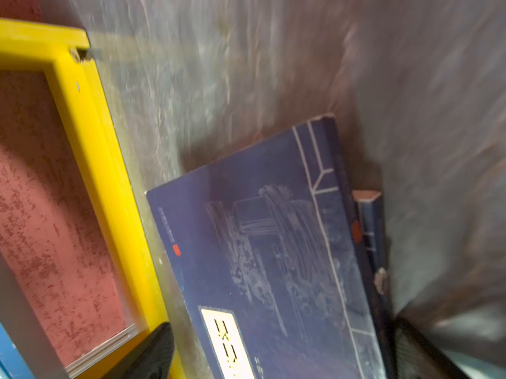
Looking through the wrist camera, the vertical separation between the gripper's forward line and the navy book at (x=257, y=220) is 37mm up.
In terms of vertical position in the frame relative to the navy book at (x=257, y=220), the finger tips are further down.
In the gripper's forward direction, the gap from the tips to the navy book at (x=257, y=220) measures 23mm.
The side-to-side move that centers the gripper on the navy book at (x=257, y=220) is 8mm left.
